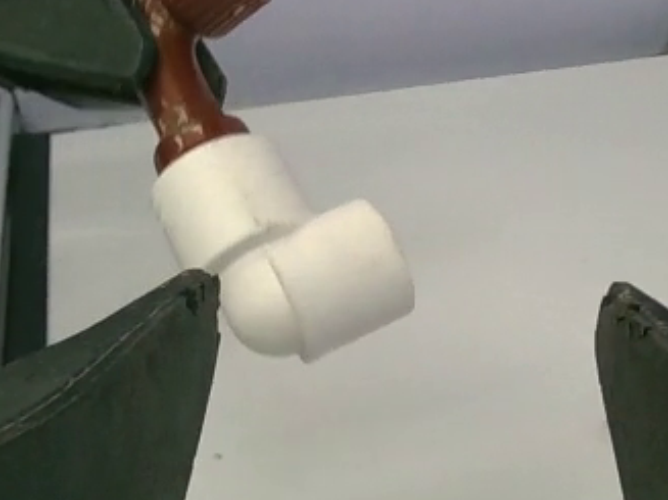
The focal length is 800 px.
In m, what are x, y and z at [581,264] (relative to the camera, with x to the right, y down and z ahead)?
(0.196, 0.011, 0.619)

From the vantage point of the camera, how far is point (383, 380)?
1.806 feet

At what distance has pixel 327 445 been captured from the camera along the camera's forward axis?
20.41 inches

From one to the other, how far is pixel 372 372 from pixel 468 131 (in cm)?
28.1

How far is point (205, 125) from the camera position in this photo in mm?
210

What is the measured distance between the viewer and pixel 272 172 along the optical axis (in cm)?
20.1

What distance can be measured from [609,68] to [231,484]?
0.569 m

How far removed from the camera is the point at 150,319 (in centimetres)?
12.3

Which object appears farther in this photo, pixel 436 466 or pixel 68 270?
pixel 68 270

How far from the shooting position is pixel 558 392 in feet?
1.775

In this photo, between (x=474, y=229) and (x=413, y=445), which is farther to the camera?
(x=474, y=229)

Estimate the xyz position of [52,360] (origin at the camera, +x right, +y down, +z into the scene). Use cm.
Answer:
(-3.5, 1.4, 10.6)

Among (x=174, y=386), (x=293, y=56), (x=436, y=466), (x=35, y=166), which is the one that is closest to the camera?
(x=174, y=386)

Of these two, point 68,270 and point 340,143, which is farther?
point 340,143

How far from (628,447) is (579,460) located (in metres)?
0.411

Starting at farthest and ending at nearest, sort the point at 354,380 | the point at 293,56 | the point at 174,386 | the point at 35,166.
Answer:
the point at 293,56
the point at 35,166
the point at 354,380
the point at 174,386

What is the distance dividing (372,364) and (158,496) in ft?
1.450

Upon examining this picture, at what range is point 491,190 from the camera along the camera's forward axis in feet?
2.222

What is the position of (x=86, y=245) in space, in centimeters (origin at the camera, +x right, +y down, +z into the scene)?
(-18.9, -0.4, 64.0)

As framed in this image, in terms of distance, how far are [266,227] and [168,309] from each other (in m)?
0.065

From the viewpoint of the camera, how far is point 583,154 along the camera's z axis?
2.333 feet

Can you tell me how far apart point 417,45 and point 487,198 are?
234 millimetres

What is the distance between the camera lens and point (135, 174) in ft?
2.279
